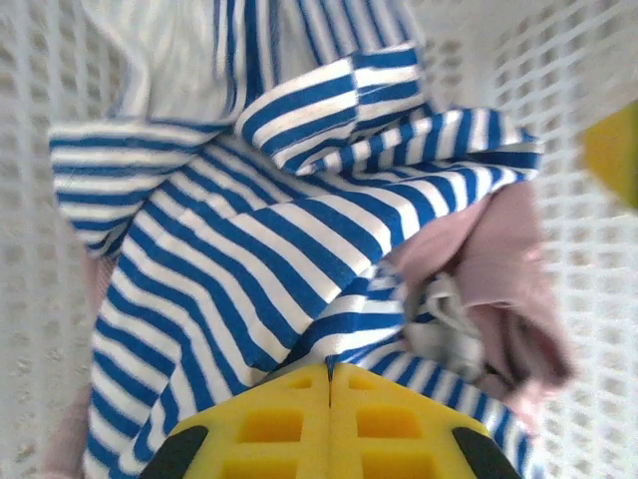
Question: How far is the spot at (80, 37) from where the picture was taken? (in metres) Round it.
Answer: It's roughly 0.21 metres from the lens.

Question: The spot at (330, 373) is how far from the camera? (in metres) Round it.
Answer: 0.08 metres or so.

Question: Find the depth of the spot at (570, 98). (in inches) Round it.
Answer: Around 9 inches.

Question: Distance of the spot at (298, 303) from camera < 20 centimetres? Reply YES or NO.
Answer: YES

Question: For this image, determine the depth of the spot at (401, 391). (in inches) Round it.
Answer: Approximately 3 inches.

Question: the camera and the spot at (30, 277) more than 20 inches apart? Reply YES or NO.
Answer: NO

